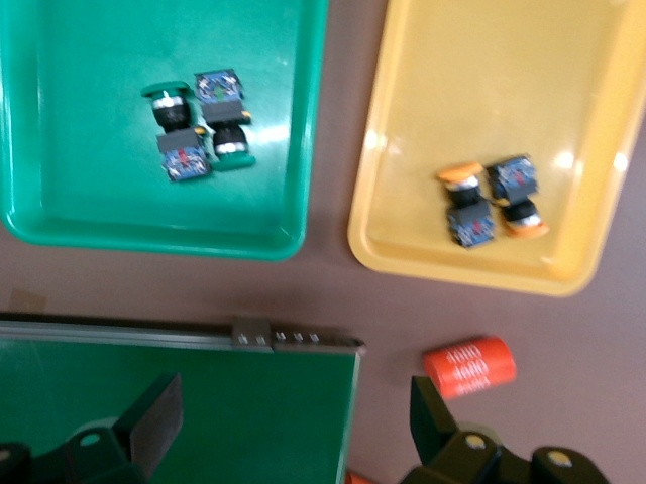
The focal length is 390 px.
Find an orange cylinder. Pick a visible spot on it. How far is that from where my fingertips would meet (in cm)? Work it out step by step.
Where the fingertips would meet: pixel (299, 385), depth ≈ 16.4 cm
Orange cylinder: pixel (470, 368), depth ≈ 39.5 cm
Forward = object depth - fingertip depth = 39.5 - 16.4 = 23.1 cm
Right of the fingertips ≈ 15.8 cm
Down from the fingertips ≈ 6.7 cm
Distance = √(forward² + right² + down²) = √(23.1² + 15.8² + 6.7²) = 28.8 cm
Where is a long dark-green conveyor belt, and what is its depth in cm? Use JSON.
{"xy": [257, 413], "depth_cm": 33.3}
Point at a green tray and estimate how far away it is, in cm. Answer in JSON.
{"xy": [152, 236], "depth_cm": 34.9}
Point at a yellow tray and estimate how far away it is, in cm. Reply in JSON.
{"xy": [474, 81], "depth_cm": 37.6}
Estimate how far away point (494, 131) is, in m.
0.389
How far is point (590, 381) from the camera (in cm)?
46.3
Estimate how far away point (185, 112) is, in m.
0.322
